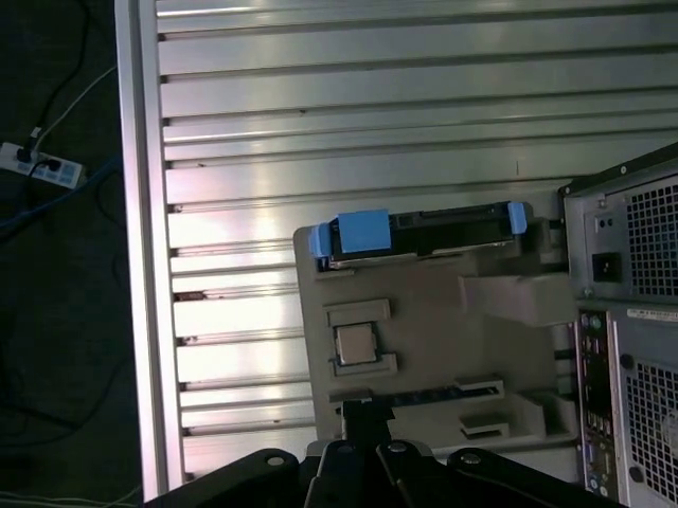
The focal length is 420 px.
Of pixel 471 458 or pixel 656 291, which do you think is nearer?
pixel 471 458

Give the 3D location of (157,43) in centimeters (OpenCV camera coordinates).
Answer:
(-16.5, -19.8, 38.2)

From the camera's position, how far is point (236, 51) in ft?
1.266

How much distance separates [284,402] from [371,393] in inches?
3.07

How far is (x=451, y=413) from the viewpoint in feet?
1.205

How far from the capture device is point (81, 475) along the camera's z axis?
117.1 centimetres

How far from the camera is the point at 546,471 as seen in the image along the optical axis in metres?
0.376

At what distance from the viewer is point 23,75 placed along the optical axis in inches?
47.87

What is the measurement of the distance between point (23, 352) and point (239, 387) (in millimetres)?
1140

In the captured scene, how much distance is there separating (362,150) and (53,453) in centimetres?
130.7

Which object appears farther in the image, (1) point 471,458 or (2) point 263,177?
(2) point 263,177

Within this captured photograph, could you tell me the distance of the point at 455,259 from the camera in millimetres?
374

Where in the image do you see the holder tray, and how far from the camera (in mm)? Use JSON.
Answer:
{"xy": [424, 328], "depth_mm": 370}

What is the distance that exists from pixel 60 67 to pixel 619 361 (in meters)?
1.510

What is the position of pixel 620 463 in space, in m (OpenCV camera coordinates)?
(0.218, 0.157, 0.319)

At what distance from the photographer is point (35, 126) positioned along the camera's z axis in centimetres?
120.7

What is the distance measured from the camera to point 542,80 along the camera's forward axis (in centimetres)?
39.0

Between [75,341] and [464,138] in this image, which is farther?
[75,341]
